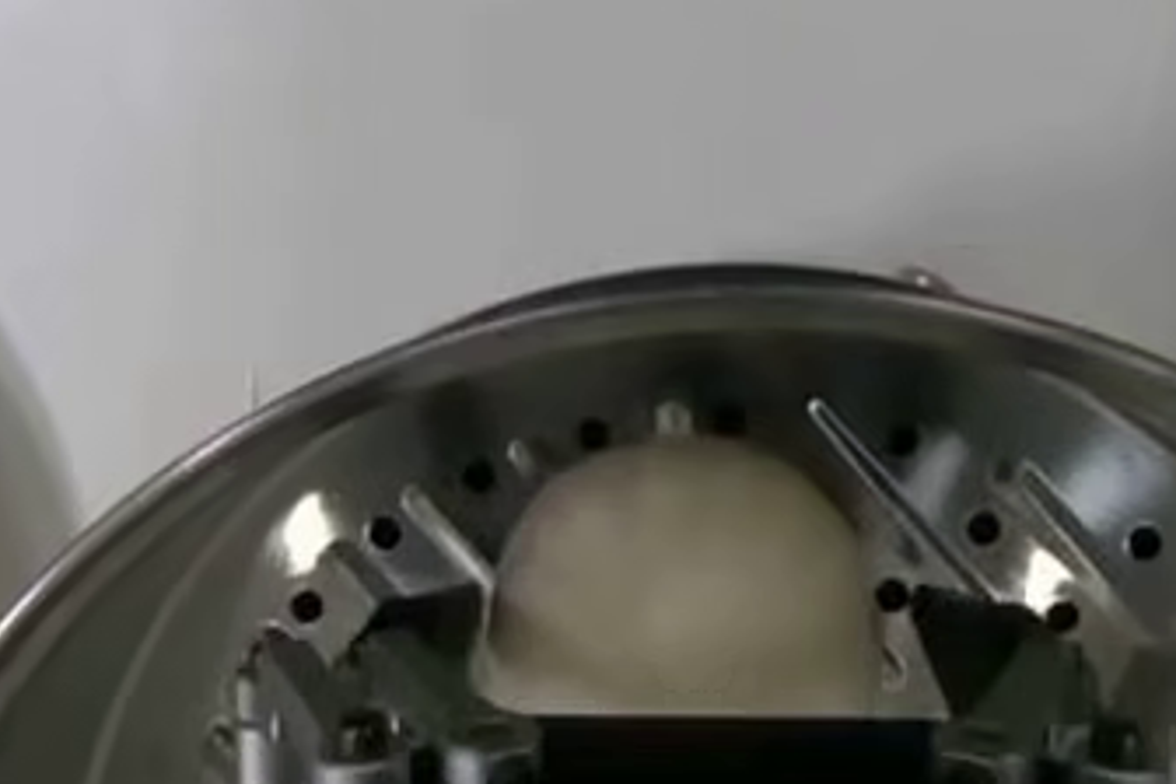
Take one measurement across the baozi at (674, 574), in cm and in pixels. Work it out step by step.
Real size ~ 7.8 cm
Opposite edges: (498, 574), (869, 574)
Apparent size = 869 - 498 = 371 px
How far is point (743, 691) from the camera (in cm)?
22.1
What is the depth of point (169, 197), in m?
0.38
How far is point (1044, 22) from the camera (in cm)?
37.2
